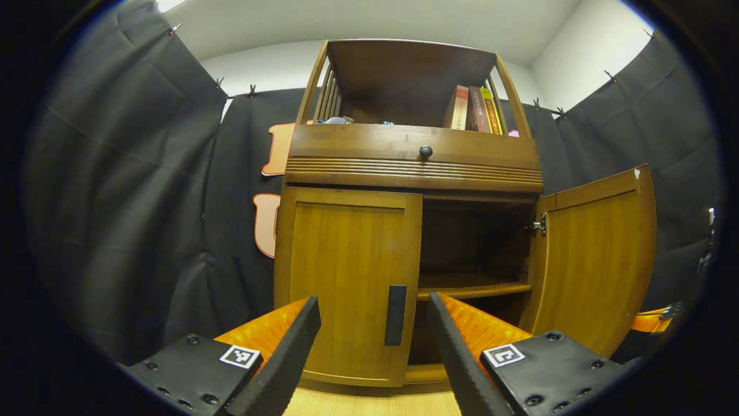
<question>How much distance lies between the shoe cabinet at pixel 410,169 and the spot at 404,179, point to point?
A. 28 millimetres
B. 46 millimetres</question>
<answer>A. 28 millimetres</answer>
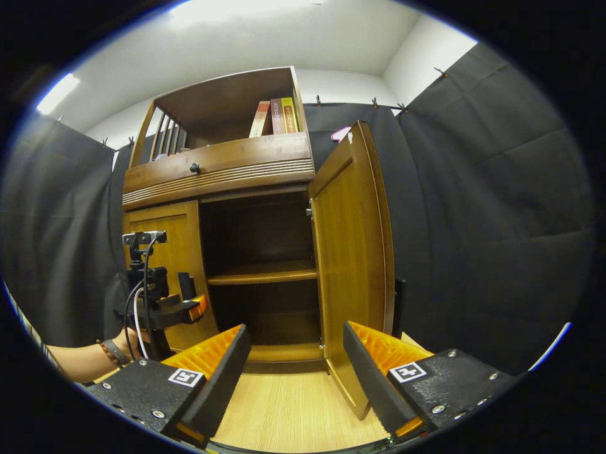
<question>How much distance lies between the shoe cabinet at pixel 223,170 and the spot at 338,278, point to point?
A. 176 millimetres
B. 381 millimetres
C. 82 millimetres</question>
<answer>B. 381 millimetres</answer>
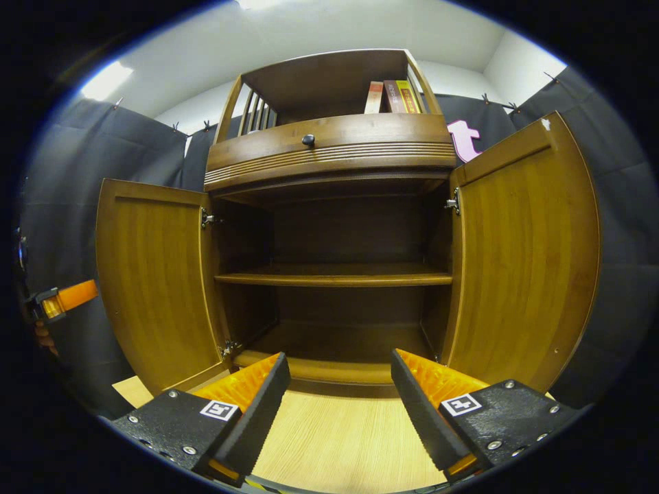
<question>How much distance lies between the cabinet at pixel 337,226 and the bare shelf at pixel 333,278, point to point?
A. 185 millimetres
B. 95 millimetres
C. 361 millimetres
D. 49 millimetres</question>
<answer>C. 361 millimetres</answer>
